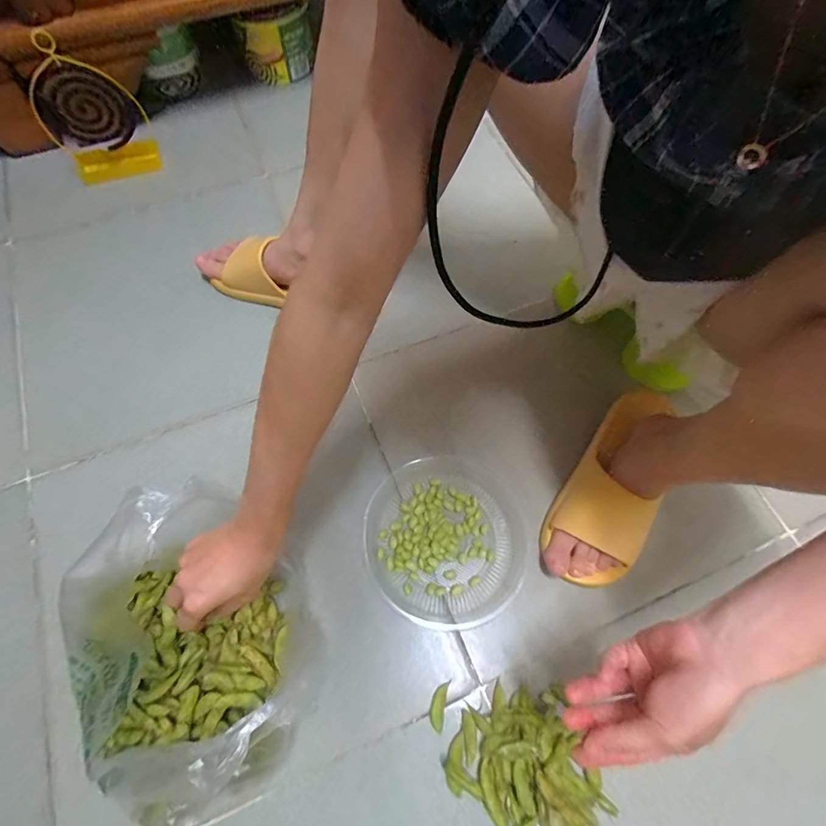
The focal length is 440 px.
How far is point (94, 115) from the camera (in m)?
0.63
